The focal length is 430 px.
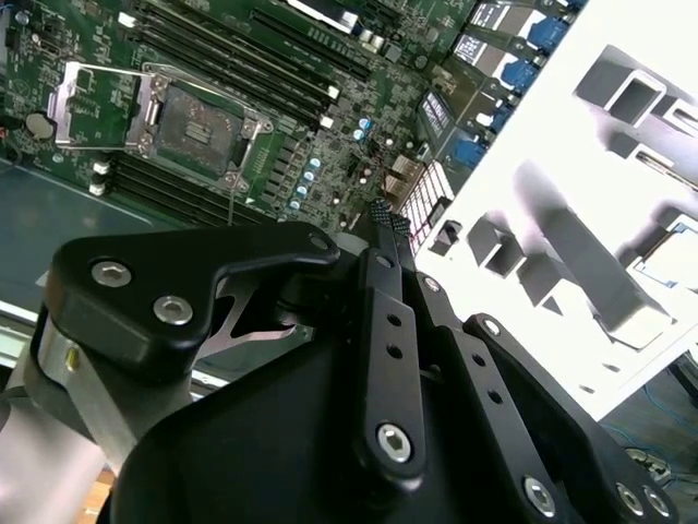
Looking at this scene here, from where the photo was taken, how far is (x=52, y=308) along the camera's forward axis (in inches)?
2.82

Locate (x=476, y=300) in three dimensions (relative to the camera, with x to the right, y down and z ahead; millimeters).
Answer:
(132, 42, 442)

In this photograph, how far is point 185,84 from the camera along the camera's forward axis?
0.317 metres

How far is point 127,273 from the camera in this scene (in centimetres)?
7.6

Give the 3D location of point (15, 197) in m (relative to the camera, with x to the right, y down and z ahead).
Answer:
(-0.252, -0.048, 0.325)

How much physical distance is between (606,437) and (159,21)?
0.341 meters

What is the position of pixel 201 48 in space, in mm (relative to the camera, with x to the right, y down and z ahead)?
(-103, -150, 304)

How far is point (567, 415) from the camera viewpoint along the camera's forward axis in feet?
0.297

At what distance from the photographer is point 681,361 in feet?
3.703

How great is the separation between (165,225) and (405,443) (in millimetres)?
362

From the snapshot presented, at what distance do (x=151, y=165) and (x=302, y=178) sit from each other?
0.124m

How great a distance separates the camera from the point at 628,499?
0.075 m

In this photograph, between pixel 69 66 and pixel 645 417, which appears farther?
pixel 645 417

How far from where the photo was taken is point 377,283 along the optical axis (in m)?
0.107

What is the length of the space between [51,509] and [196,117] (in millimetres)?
357

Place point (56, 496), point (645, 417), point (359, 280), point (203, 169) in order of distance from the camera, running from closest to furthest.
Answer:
point (359, 280) → point (203, 169) → point (56, 496) → point (645, 417)

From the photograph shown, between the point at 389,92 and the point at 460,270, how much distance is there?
0.187 metres

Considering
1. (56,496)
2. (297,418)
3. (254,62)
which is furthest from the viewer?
(56,496)

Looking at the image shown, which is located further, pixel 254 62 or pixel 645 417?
pixel 645 417

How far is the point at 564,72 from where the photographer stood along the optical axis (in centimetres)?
17.0

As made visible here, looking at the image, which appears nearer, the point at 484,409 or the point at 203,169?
the point at 484,409

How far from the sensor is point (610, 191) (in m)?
0.368

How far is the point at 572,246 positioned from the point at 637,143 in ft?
0.292
